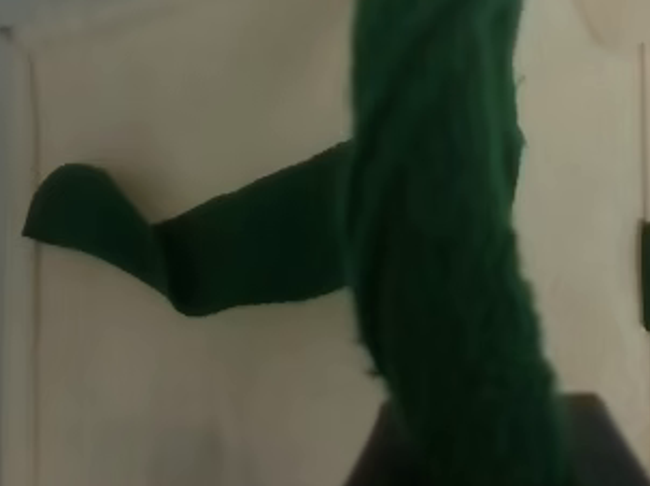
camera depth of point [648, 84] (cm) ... 48.4
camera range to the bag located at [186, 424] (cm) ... 45.9
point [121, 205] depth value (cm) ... 46.4
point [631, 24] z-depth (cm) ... 48.5
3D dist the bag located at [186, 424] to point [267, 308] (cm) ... 4.8
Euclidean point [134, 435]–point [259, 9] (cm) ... 15.8
